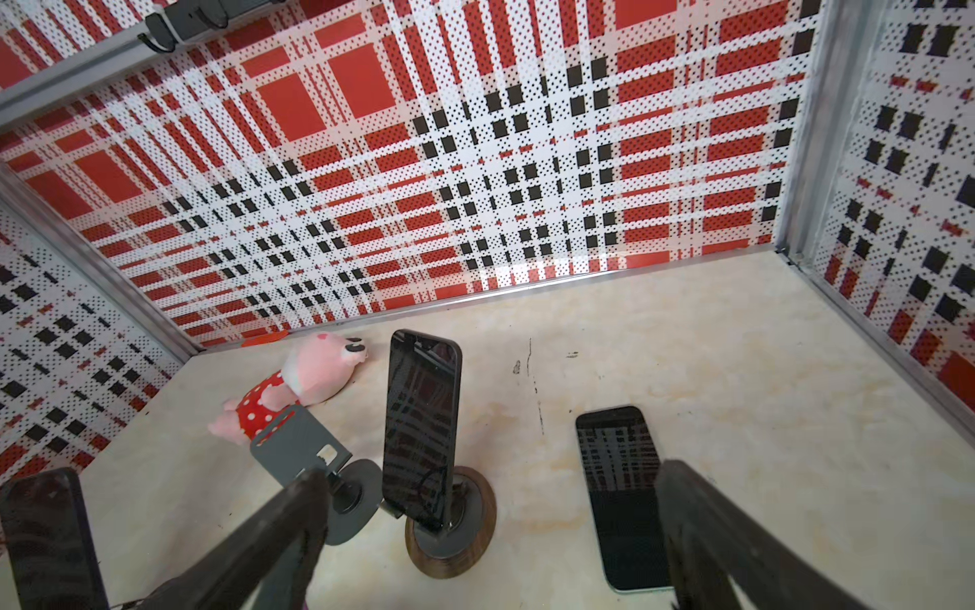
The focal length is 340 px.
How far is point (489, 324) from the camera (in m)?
0.546
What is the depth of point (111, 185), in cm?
57.1
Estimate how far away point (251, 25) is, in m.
0.428
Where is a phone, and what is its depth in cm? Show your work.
Pixel: (424, 359)
Edge pixels: (414, 521), (427, 335)
Size in the image = sqrt((427 - 414)^2 + (521 - 335)^2) = 186 px
Physical size: about 14.9 cm
Depth = focal length * physical size / size in the image = 340 * 14.9 / 186 = 27.2 cm
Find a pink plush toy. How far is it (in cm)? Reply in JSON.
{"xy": [313, 375], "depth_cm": 46.7}
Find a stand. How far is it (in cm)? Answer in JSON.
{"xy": [448, 553], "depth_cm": 31.0}
